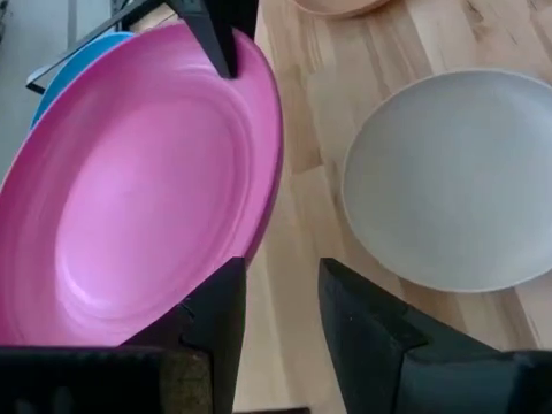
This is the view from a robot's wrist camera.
lateral move to align with the pale pink plate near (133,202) - left by 0.07 m
the pale pink plate ahead of fingertips along the tool axis - 0.09 m
